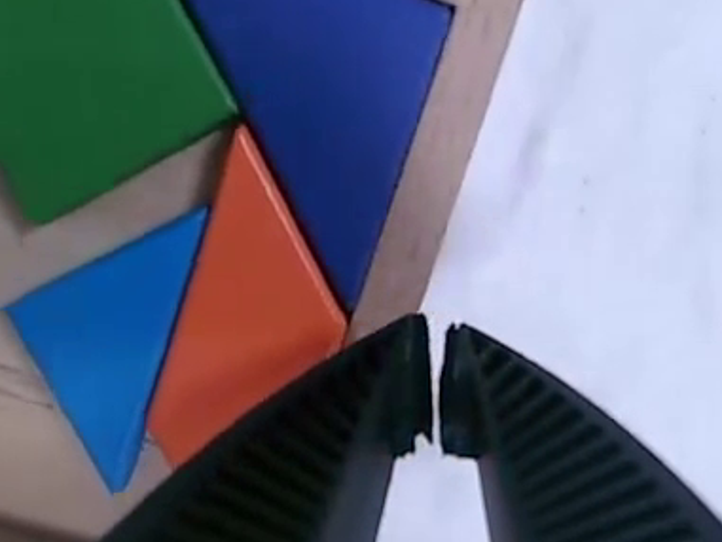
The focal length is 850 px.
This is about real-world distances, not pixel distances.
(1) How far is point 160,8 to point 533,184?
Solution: 6.1cm
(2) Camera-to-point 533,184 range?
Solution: 13.5cm
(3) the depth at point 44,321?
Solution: 13.6cm
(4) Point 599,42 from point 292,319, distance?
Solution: 6.4cm
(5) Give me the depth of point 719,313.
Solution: 13.8cm
